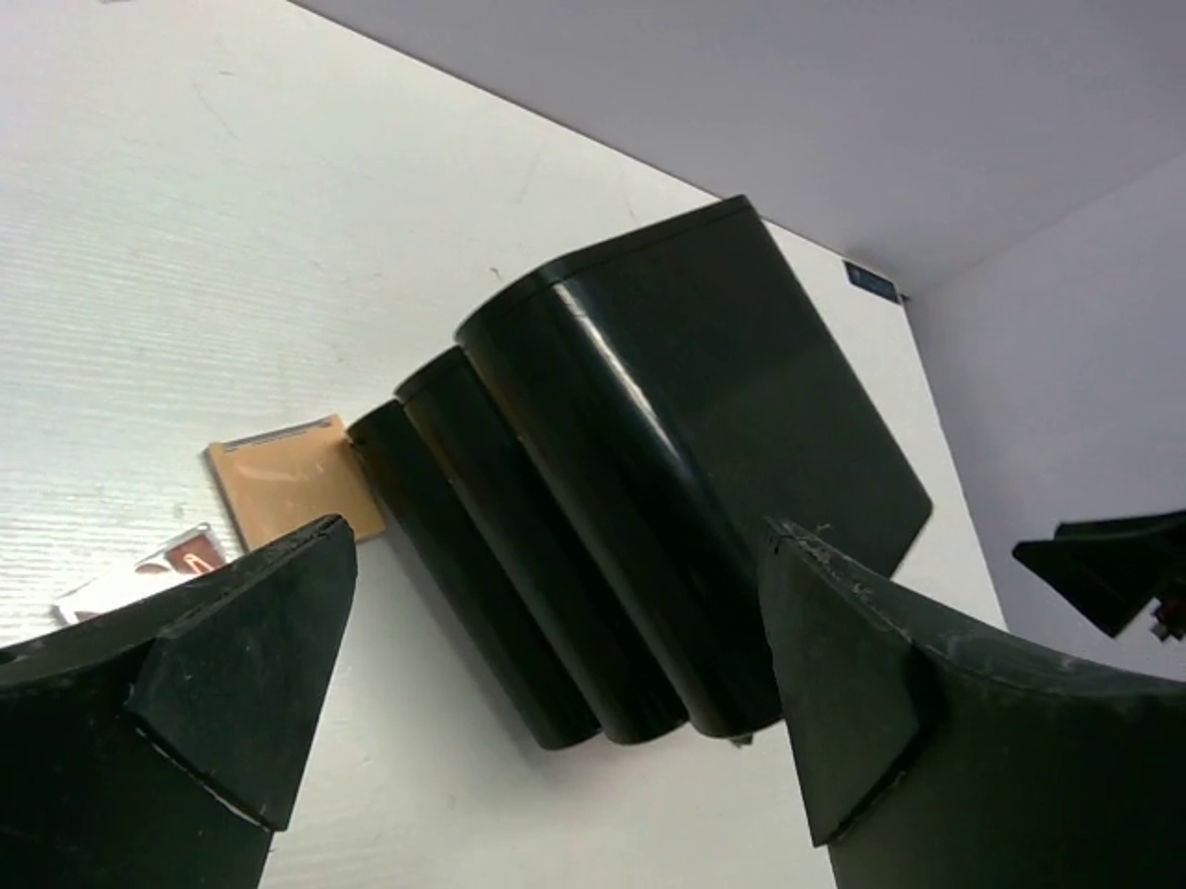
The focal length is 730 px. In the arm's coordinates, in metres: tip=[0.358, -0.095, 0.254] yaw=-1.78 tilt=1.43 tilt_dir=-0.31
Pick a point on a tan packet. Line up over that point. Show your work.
Tan packet: pixel (293, 480)
Going straight down, the gripper lands at: (241, 702)
Error right in the picture ~ -0.001 m
Error up in the picture ~ 0.103 m
Picture right, in the arm's axes = (cos(yaw), sin(yaw)) = (cos(-1.78), sin(-1.78)) = (-0.208, -0.978)
Picture up, in the arm's axes = (-sin(yaw), cos(yaw)) = (0.978, -0.208)
Move = error right * picture right + error up * picture up = -0.001 * (-0.208, -0.978) + 0.103 * (0.978, -0.208) = (0.101, -0.020) m
New position = tip + move = (0.358, -0.095) + (0.101, -0.020) = (0.459, -0.115) m
Length of the move = sqrt(0.101**2 + (-0.020)**2) = 0.103 m
Lined up already (within 0.02 m)? 0.103 >= 0.02, so no
